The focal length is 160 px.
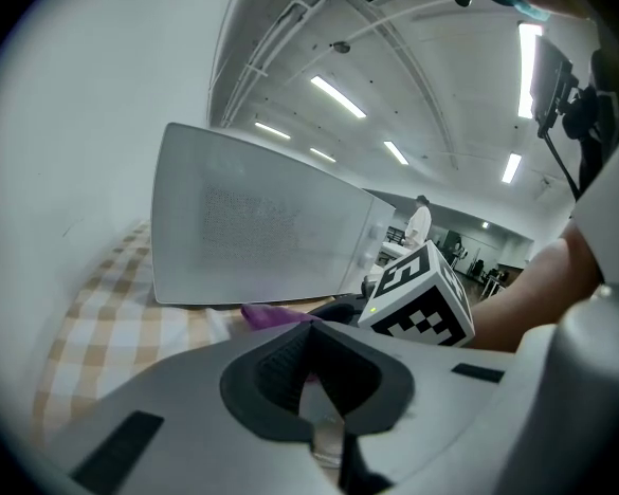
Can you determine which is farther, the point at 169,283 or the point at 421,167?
the point at 421,167

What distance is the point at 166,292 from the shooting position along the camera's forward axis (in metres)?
0.179

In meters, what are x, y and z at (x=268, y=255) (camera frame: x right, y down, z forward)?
(-0.064, 0.012, 0.244)

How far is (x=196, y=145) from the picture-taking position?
0.453 feet

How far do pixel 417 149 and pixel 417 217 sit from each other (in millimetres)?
2634

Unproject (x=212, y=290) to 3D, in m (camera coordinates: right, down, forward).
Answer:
(-0.148, 0.066, 0.217)

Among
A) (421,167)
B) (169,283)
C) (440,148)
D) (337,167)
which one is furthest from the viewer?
(337,167)

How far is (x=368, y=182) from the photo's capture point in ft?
17.089

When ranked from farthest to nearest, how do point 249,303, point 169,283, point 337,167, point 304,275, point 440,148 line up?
point 337,167 → point 440,148 → point 304,275 → point 249,303 → point 169,283

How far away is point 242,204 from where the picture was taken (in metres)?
0.195

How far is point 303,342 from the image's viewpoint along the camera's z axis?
92mm

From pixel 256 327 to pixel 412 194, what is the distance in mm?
5829

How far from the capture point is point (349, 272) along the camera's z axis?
36.5cm

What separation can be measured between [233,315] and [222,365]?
0.707 ft

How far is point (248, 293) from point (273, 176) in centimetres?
18.9

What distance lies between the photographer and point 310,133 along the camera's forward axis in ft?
15.523

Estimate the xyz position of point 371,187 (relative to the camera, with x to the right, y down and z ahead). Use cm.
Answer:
(219.0, -209.2, 519.2)

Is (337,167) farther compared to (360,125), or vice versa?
(337,167)

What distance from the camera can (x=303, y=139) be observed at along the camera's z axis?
15.720 ft

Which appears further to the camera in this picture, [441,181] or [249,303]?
[441,181]

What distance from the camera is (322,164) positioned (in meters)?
5.391

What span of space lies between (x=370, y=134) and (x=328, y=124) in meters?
1.270

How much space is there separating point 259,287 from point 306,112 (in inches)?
202.62
